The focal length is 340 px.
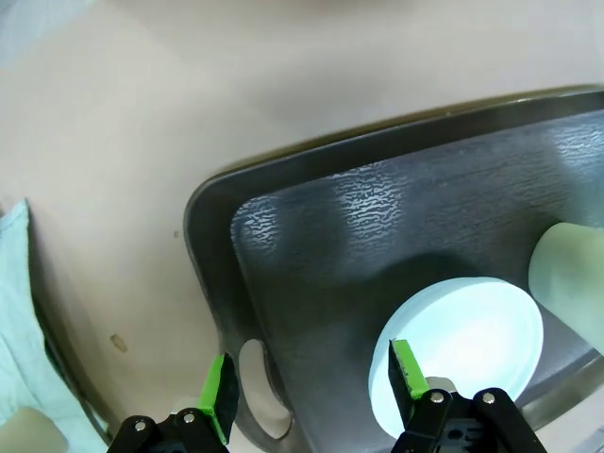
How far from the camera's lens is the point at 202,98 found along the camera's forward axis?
179 mm

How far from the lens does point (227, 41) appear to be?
17.4 cm

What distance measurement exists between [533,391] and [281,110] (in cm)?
31.2

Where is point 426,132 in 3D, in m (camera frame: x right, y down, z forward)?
(0.075, -0.059, 0.184)

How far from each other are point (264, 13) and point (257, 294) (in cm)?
17.0

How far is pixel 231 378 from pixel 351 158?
0.431 ft

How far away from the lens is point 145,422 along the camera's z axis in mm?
96

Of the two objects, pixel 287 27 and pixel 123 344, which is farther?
pixel 123 344

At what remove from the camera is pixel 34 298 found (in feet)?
0.613

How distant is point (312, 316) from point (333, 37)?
0.173 metres

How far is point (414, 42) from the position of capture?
0.187 meters

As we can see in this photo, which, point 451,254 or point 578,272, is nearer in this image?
point 578,272

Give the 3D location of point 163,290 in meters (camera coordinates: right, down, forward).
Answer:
(-0.084, 0.035, 0.202)

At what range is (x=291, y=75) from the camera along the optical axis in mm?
183

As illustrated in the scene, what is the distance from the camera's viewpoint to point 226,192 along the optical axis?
0.183 metres

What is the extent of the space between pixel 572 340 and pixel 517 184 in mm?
160

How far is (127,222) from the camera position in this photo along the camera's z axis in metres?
0.189

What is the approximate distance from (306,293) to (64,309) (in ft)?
0.550

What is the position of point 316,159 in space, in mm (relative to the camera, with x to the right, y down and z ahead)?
(11, -40, 183)

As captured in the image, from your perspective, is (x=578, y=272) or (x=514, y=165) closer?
(x=578, y=272)

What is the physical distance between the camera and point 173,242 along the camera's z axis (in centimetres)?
19.6
